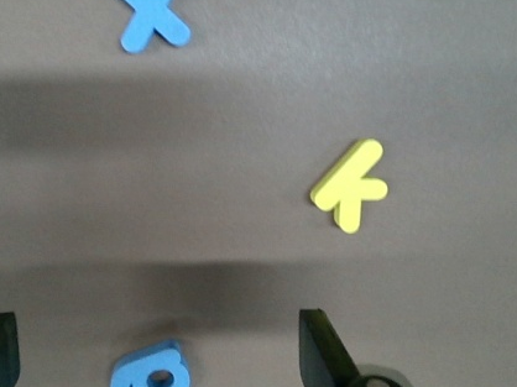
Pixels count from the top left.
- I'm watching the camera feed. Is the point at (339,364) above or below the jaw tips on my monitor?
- below
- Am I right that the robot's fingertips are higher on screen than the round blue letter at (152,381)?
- yes
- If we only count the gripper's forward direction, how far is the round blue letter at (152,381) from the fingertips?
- approx. 2.8 centimeters
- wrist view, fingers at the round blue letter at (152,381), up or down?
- down
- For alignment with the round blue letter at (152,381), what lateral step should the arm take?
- 0.5 centimeters to the left
